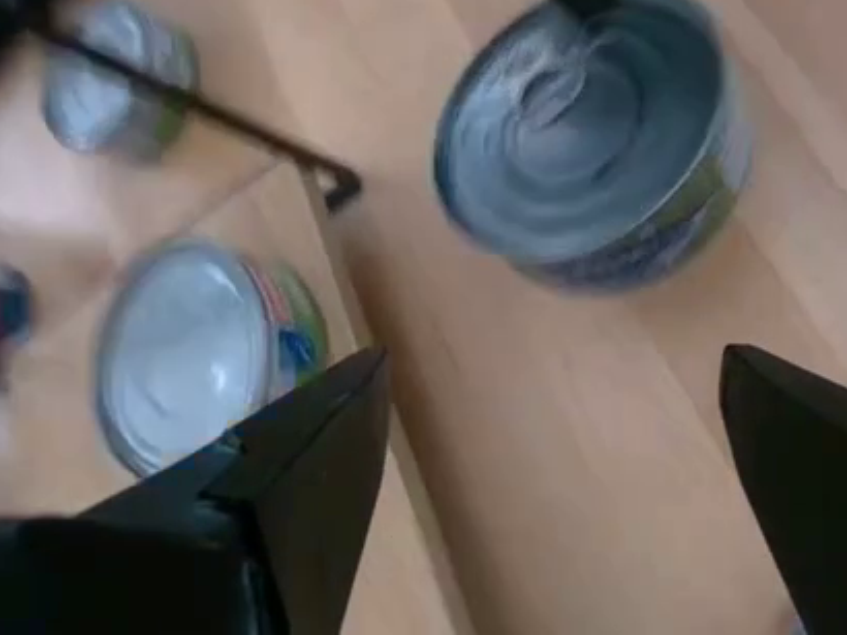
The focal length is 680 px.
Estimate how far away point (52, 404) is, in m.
0.316
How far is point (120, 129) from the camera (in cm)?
36.0
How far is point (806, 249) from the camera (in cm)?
23.1
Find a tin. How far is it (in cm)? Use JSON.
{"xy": [593, 129], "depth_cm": 18.1}
